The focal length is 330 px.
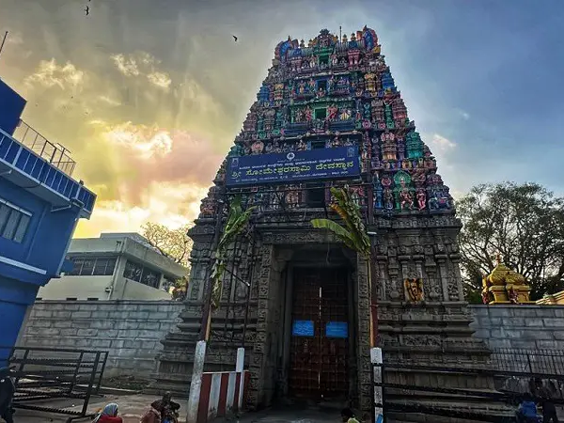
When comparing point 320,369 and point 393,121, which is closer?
point 320,369

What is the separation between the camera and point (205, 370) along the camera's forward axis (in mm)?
10685

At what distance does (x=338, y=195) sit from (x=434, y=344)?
5.56 m

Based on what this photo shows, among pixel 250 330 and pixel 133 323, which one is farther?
pixel 133 323

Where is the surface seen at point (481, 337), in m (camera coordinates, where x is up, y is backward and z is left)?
(-4.20, -10.76, -6.67)

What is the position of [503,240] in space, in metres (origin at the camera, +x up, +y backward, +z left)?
(-2.02, -22.80, -15.72)

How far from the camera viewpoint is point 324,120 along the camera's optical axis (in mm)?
14995

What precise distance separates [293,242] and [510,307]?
7.66m

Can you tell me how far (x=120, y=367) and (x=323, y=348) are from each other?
25.9 ft

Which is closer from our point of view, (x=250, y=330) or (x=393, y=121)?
(x=250, y=330)

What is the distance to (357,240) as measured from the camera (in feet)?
28.0

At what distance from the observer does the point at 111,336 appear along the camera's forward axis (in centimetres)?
1373

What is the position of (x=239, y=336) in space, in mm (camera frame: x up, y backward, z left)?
(-4153, -11197, 1401)

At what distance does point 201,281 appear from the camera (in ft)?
40.7

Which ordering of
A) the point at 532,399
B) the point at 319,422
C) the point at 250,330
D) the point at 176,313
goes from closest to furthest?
the point at 532,399 → the point at 319,422 → the point at 250,330 → the point at 176,313

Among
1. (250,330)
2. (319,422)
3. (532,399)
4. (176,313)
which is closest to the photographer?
(532,399)

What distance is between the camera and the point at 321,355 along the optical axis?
11.6 meters

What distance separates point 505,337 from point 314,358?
639cm

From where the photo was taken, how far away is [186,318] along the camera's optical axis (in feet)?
38.5

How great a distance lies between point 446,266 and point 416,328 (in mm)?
2304

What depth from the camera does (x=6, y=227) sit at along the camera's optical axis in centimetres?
1285

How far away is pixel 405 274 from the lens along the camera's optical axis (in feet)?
36.1

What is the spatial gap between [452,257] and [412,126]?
5775mm
